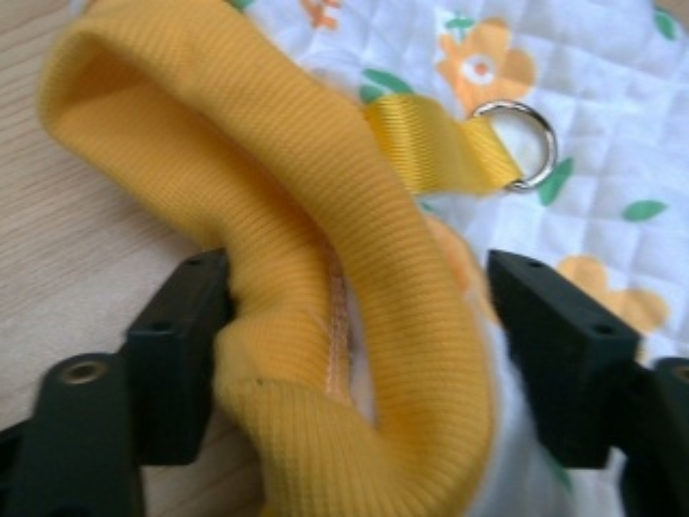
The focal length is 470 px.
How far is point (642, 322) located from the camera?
0.11 m

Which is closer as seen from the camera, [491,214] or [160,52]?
[160,52]

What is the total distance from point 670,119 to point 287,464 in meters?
0.14

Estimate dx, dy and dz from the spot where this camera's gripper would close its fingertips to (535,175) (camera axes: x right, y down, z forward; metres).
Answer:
(0.051, -0.030, 0.019)

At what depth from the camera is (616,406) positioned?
0.07 metres

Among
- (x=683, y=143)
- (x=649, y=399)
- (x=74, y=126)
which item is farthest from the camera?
(x=683, y=143)

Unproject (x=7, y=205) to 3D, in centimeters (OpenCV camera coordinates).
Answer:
(-8.3, -1.3, 10.9)

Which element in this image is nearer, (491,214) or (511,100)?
(491,214)

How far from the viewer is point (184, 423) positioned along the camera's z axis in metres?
0.07

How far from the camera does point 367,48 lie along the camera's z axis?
110mm

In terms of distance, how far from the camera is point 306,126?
7.3 centimetres

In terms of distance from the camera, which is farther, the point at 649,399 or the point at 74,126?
the point at 74,126

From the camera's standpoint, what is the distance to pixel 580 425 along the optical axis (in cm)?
7.3

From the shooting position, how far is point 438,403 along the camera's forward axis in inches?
2.75

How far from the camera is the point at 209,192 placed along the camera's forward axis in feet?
0.28

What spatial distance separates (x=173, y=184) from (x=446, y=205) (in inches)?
2.08

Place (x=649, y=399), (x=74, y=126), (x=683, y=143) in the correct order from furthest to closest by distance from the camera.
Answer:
(x=683, y=143), (x=74, y=126), (x=649, y=399)

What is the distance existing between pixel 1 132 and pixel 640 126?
17.2 centimetres

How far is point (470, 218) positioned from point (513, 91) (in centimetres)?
6.0

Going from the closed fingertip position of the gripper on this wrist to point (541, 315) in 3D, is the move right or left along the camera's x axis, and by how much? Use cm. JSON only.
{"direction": "right", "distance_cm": 3.1}

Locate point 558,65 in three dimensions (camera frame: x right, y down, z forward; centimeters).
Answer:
(6.2, -5.6, 13.9)

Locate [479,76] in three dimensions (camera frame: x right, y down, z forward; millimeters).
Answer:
(40, -54, 141)

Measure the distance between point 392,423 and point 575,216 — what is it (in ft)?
0.28

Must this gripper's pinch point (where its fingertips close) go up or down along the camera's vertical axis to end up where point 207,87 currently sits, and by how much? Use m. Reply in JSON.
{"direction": "up", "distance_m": 0.035}

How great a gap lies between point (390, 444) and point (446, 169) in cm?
5.5

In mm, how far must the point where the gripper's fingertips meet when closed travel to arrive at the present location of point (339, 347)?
35

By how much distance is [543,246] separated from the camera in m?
0.11
